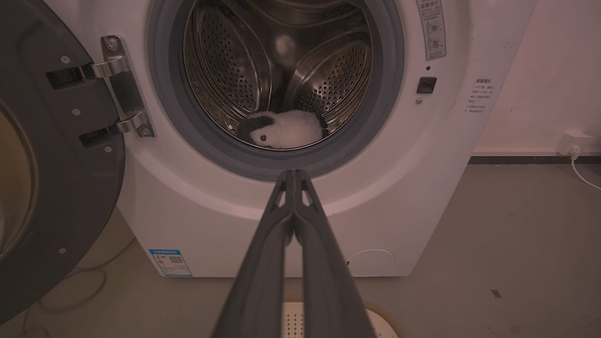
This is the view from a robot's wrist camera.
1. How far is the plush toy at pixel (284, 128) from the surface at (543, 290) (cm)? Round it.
76 centimeters
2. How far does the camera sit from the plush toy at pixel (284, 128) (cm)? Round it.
52 centimeters
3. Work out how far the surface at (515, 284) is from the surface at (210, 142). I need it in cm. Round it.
80 centimeters
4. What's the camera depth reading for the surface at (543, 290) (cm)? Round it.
53 centimeters
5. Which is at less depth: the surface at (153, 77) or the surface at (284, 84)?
The surface at (153, 77)
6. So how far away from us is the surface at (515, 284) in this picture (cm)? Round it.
55 centimeters
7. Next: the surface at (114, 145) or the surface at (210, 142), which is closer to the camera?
The surface at (114, 145)
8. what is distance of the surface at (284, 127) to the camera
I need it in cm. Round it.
52 centimeters
